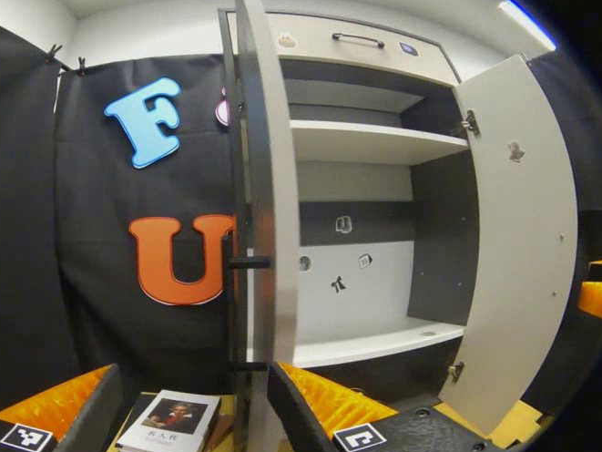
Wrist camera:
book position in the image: (x=173, y=429)
